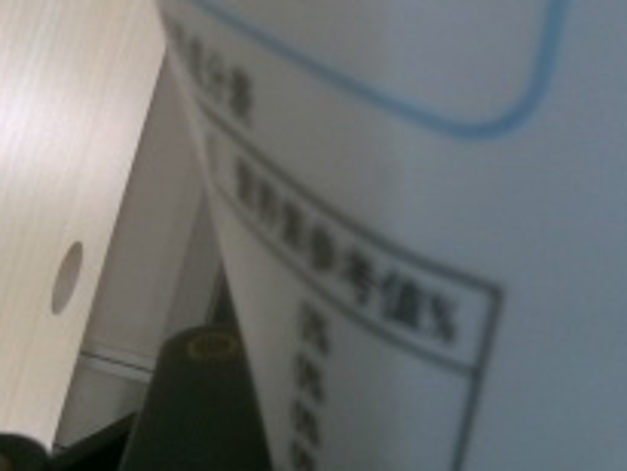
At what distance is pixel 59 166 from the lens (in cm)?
36.2

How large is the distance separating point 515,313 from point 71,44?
1.080 ft

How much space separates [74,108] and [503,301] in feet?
1.148

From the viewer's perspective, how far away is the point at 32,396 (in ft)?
1.404

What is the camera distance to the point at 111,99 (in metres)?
0.417

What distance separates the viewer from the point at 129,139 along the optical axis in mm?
486

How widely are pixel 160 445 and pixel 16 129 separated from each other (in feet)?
0.850

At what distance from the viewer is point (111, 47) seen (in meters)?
0.391

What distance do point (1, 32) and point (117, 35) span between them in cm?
14.9

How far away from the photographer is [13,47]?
270 millimetres

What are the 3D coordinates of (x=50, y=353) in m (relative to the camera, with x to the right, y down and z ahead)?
(-0.173, 0.077, 0.442)

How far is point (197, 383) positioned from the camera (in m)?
0.082

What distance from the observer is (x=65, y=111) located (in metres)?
0.346

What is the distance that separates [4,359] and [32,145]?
12.2 cm

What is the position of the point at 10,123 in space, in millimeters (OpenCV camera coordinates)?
(-131, -49, 286)

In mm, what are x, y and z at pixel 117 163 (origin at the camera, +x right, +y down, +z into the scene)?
(-140, -52, 475)

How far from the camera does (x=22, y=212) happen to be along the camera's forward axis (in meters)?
0.329
